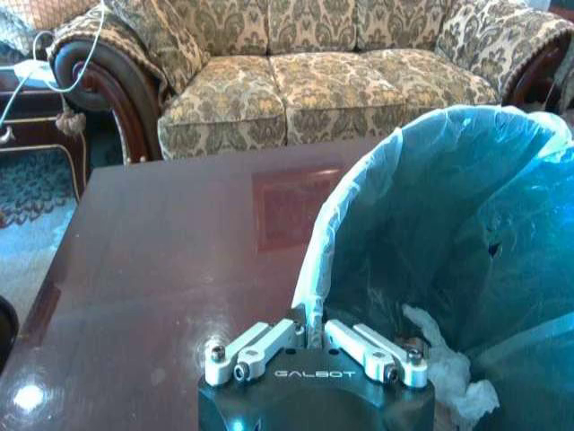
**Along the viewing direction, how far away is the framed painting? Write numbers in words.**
no framed painting visible

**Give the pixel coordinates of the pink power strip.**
not in frame

**Order the surface at 242,103 and the surface at 318,248 by distance to the camera: which is closest?**
the surface at 318,248

**Give an estimate of the distance between the surface at 550,291 and the trash bin @ 448,242. Write numbers in words.**
ninety-four millimetres

